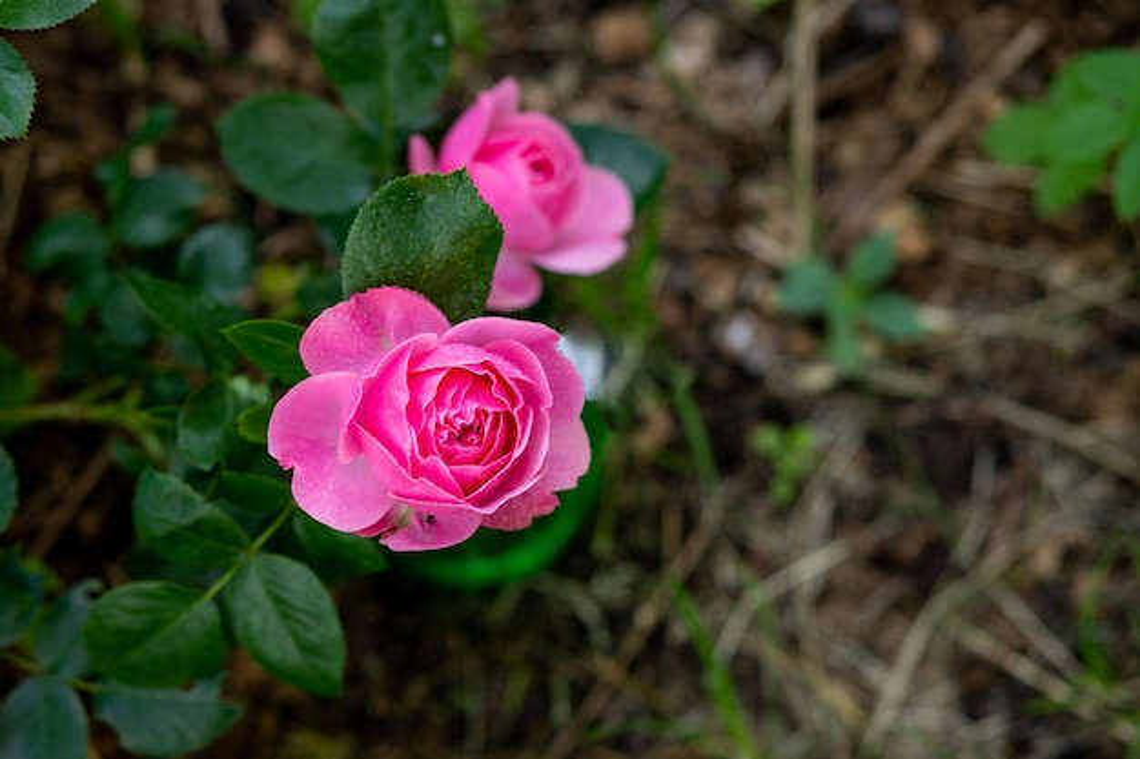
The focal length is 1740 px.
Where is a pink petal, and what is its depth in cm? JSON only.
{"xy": [321, 455], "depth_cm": 38.7}
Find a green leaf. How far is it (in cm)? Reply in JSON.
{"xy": [427, 242], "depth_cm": 39.1}
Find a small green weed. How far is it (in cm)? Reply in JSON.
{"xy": [851, 299], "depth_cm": 68.9}
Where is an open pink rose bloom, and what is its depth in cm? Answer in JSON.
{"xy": [430, 423], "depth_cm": 37.0}
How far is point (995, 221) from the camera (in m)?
0.714
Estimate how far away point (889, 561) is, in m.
0.697
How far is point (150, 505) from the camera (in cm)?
42.8
